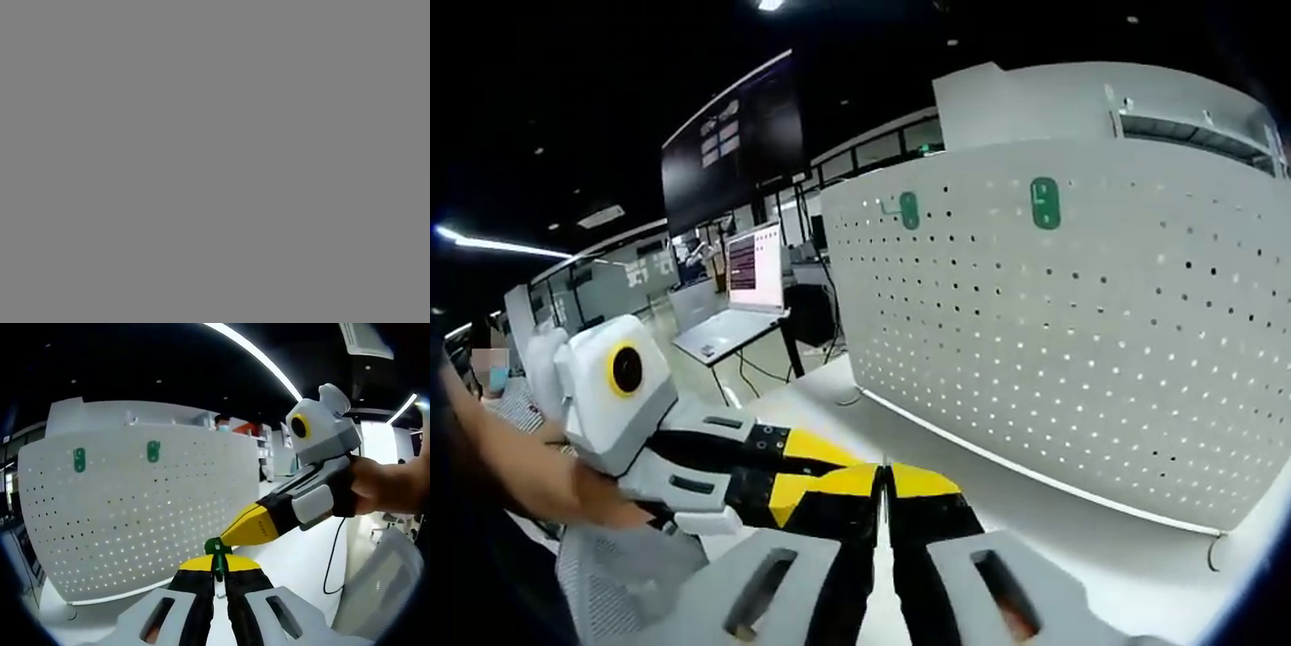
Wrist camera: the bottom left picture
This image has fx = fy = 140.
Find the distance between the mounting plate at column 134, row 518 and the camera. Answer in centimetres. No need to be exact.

Close to 25 cm.

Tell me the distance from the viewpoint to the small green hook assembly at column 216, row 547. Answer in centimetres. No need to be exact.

Roughly 12 cm.

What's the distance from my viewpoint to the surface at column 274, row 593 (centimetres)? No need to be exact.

That's 5 cm.

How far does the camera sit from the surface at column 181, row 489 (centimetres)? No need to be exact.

The surface at column 181, row 489 sits about 31 cm away.

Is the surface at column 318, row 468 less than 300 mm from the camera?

Yes

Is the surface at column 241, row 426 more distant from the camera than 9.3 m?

No

